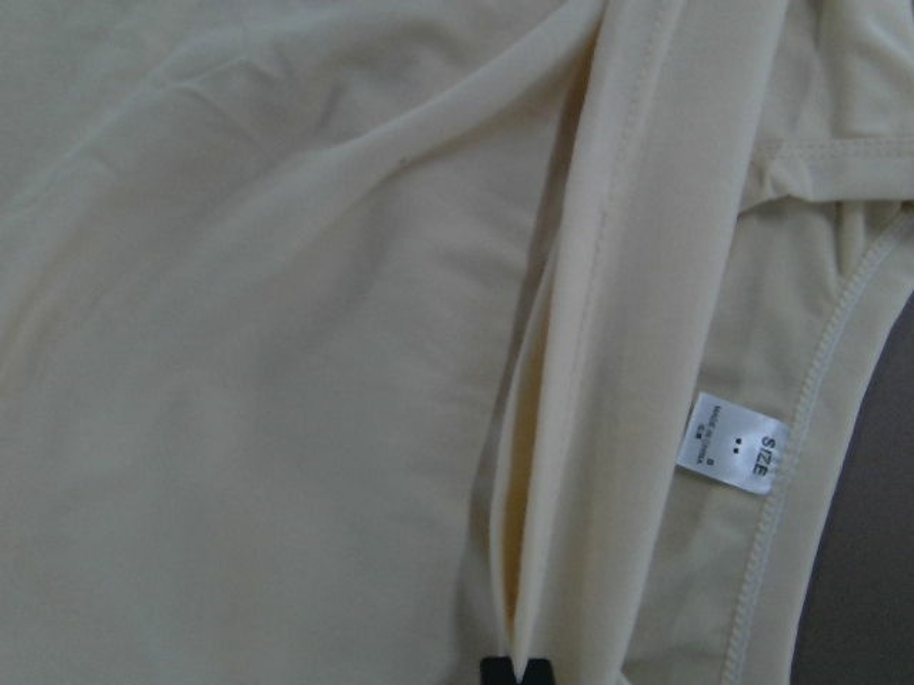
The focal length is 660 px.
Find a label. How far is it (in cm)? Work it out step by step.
Position in the image: (734, 445)
Endpoints: (720, 479), (745, 408)
Size in pixels = √((745 - 720)² + (479 - 408)²) = 75 px
True size ≈ 2.0 cm
Distance from the camera = focal length · true size / size in pixels = 660 · 2.0 / 75 = 17.6 cm
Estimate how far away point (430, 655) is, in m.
0.165
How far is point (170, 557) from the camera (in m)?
0.169
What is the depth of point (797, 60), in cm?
18.7
